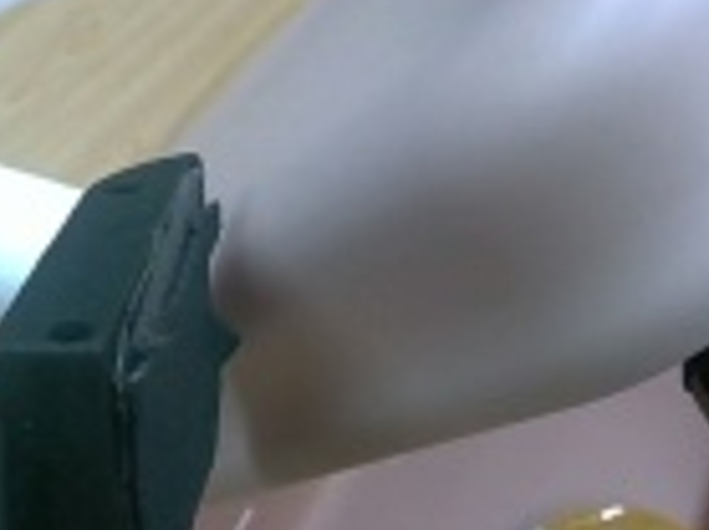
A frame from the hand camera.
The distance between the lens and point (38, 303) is 8 centimeters.
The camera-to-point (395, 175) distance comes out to 9 centimeters.
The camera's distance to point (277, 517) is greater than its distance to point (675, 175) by 25 centimeters.
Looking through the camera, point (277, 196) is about 10 centimeters away.
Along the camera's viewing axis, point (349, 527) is 34 centimeters out.
